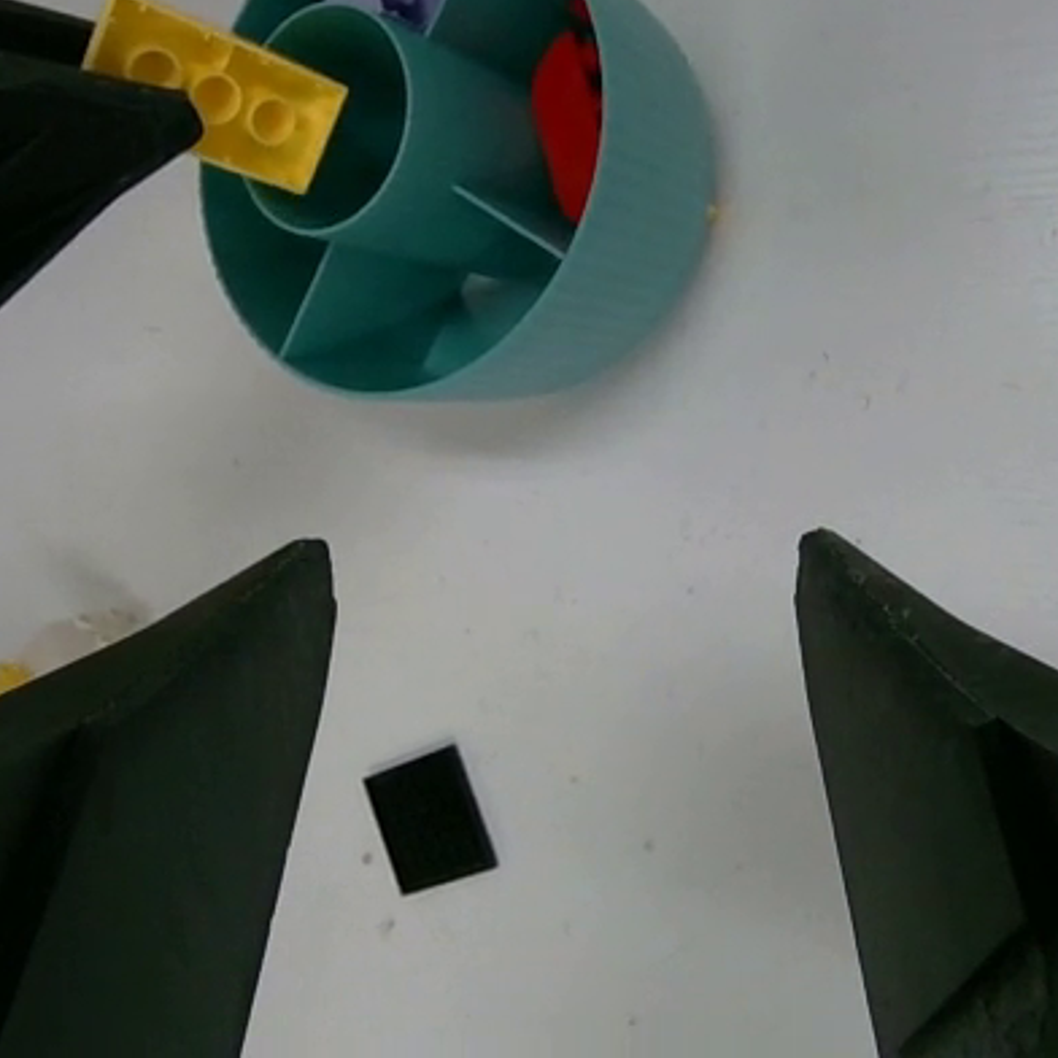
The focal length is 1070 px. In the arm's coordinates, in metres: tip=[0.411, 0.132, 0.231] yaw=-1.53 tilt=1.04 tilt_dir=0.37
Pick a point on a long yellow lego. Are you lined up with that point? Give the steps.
Long yellow lego: pixel (268, 112)
Where the gripper would land if lowered vertically: (912, 523)
Offset right in the image ~ -0.124 m
Offset up in the image ~ 0.107 m
Image right, in the arm's axes = (cos(yaw), sin(yaw)) = (cos(-1.53), sin(-1.53)) = (0.041, -0.999)
Image up, in the arm's axes = (-sin(yaw), cos(yaw)) = (0.999, 0.041)
Move = offset right * image right + offset up * image up = -0.124 * (0.041, -0.999) + 0.107 * (0.999, 0.041) = (0.102, 0.128) m
Goal = tip + move = (0.411, 0.132) + (0.102, 0.128) = (0.513, 0.260) m
Distance to move = sqrt(0.102**2 + 0.128**2) = 0.164 m
Lined up (within 0.02 m)? 0.164 >= 0.02, so no
